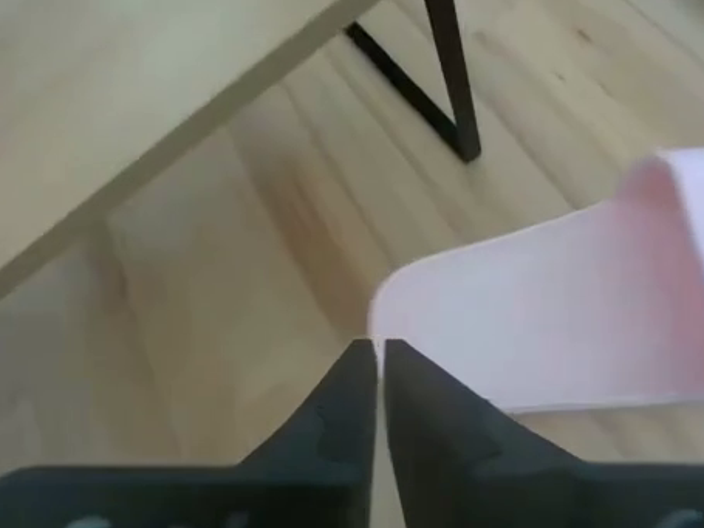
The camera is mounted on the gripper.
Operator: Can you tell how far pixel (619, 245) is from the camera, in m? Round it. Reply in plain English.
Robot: Relative to the camera, pixel (619, 245) sits at a depth of 0.22 meters.
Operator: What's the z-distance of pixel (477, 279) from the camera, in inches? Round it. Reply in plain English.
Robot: In this image, the depth of pixel (477, 279) is roughly 9 inches.
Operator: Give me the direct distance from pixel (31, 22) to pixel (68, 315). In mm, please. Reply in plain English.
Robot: distance from pixel (31, 22) to pixel (68, 315) is roughly 201 millimeters
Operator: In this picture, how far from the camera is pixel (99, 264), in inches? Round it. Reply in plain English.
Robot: From the lens, pixel (99, 264) is about 14 inches away.
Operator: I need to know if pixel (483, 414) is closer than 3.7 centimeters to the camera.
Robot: No
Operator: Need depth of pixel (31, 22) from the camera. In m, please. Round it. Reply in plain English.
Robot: Looking through the camera, pixel (31, 22) is about 0.22 meters away.
